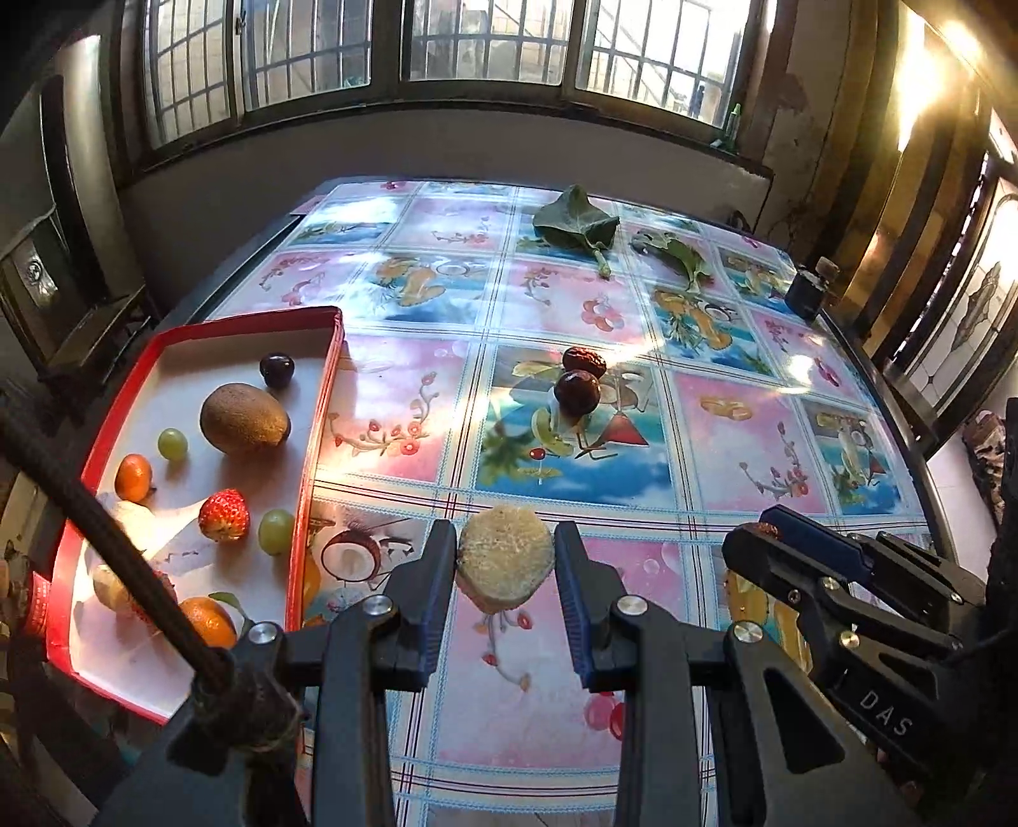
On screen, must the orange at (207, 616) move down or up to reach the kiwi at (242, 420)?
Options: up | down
up
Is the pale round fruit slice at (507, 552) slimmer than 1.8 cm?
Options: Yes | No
No
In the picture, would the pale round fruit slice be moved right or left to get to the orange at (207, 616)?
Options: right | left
left
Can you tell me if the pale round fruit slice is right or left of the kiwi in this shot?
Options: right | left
right
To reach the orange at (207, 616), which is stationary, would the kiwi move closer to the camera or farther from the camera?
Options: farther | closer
closer
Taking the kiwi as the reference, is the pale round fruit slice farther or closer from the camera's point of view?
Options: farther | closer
closer
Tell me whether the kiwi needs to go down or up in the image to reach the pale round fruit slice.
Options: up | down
down
